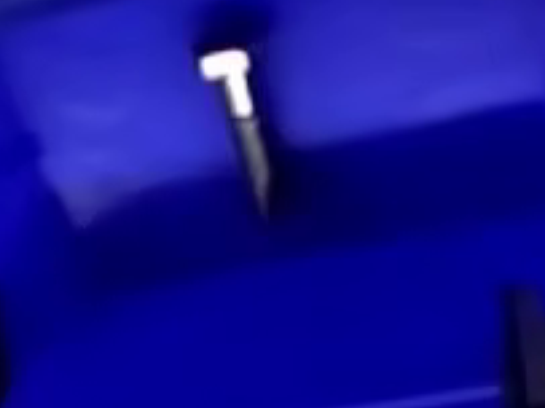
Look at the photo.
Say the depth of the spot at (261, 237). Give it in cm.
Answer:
25.4 cm
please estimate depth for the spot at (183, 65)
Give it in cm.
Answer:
24.2 cm
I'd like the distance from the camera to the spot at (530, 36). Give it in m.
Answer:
0.227 m
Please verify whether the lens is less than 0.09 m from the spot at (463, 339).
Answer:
no
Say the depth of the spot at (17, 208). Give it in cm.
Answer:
25.1 cm
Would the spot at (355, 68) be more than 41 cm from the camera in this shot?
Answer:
no
